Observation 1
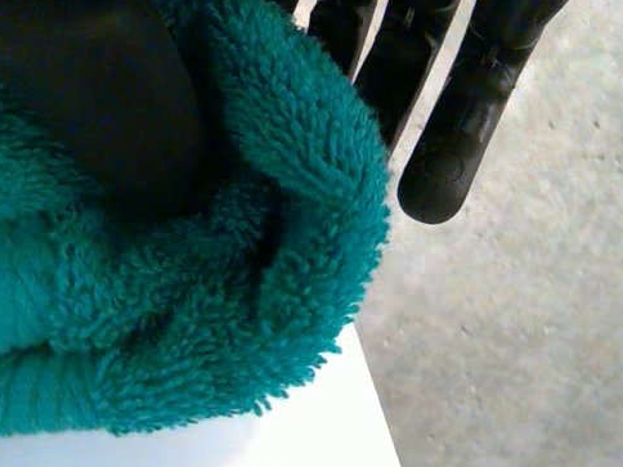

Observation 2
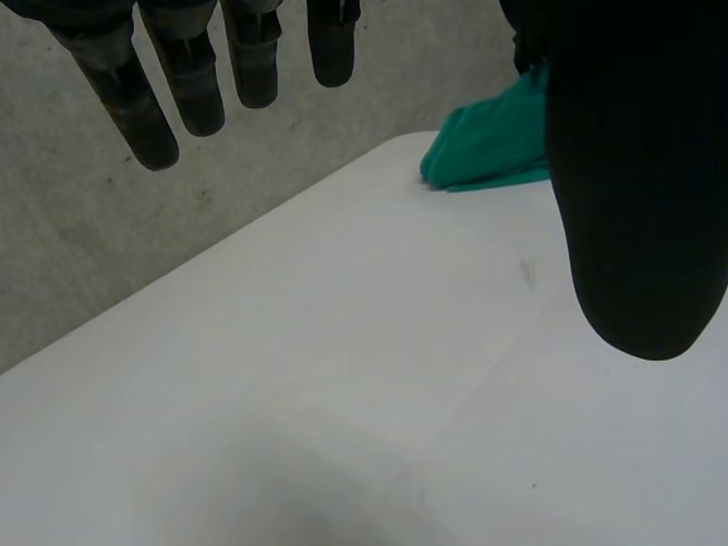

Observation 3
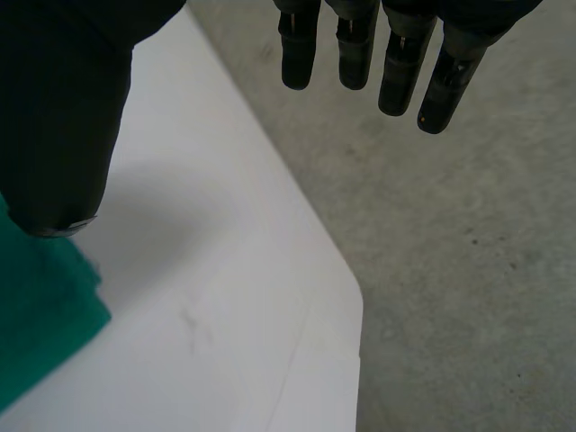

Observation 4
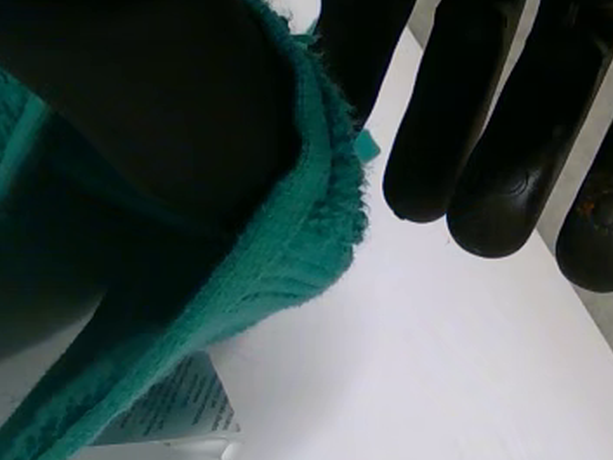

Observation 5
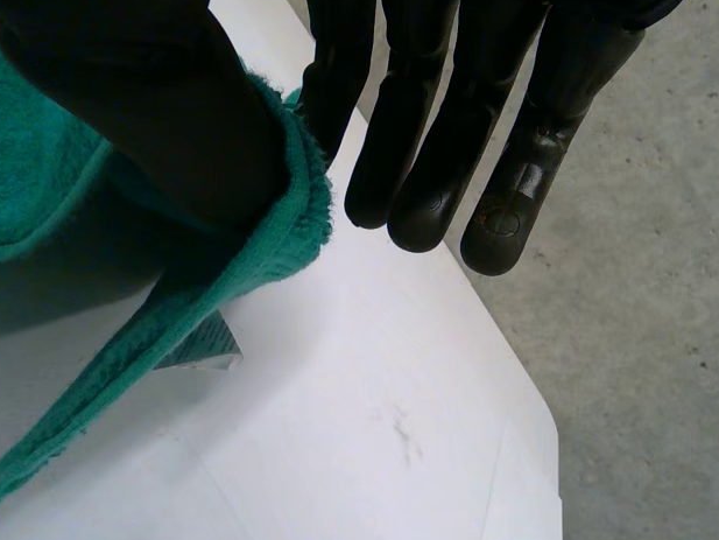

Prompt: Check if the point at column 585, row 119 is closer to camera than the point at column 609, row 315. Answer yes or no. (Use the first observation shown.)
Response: yes

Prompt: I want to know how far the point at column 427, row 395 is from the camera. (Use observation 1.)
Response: 69.3cm

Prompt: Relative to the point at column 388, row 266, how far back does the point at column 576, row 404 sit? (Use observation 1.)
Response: 13.7cm

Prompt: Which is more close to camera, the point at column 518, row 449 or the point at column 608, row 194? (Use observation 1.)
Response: the point at column 608, row 194

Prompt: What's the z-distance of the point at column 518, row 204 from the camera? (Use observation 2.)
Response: 55.1cm

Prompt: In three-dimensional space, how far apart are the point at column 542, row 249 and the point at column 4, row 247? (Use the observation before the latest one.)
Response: 53.8cm

